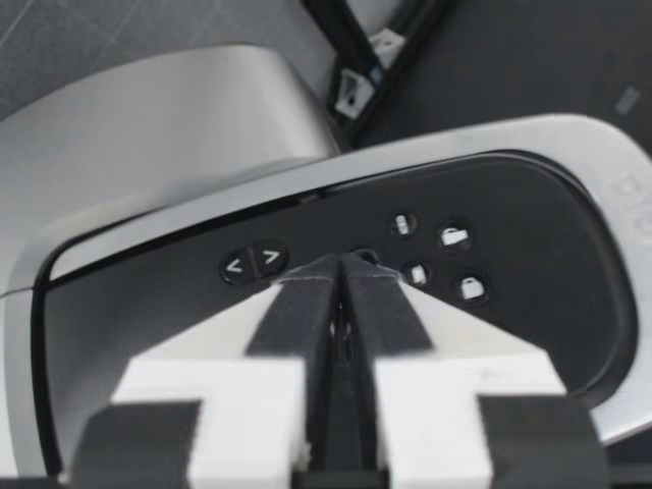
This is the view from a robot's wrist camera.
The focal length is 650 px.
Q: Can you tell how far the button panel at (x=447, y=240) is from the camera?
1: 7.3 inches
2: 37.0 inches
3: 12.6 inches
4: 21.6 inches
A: 1
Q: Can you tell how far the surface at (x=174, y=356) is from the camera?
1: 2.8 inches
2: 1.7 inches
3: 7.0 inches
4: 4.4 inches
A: 1
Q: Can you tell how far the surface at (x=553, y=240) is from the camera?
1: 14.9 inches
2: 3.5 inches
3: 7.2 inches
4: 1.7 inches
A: 3
